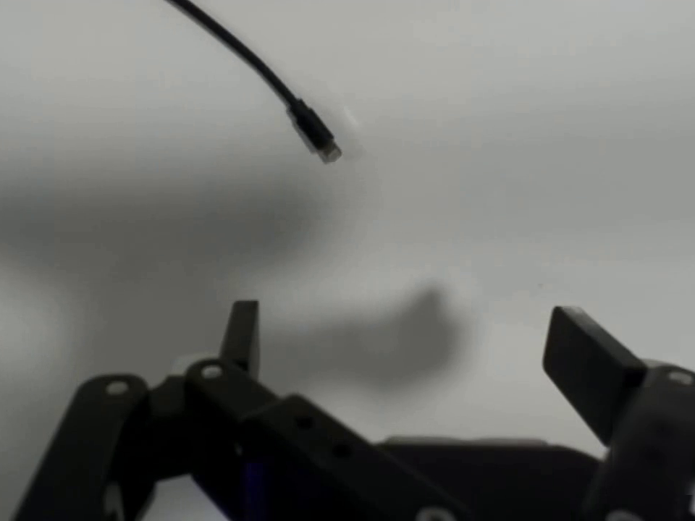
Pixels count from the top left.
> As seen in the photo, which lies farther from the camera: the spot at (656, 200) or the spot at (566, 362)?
the spot at (656, 200)
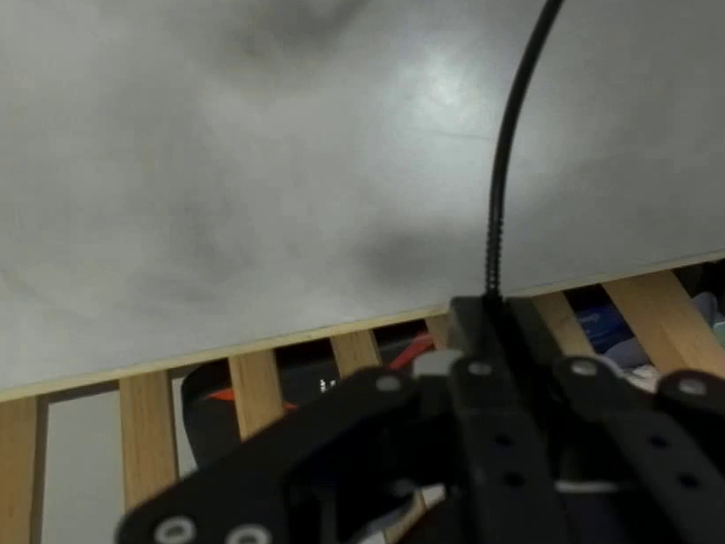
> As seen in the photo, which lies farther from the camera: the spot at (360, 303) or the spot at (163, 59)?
the spot at (360, 303)
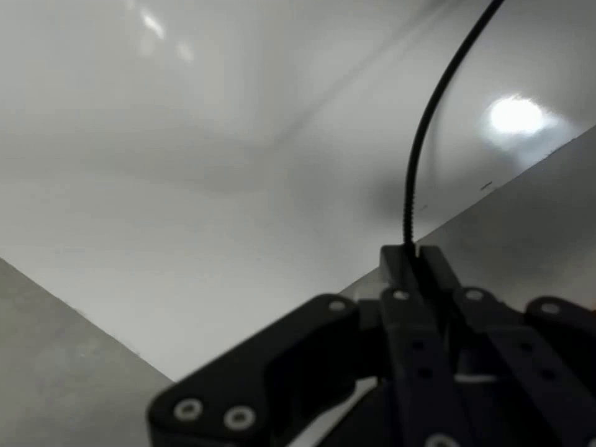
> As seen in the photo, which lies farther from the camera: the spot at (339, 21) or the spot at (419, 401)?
the spot at (339, 21)
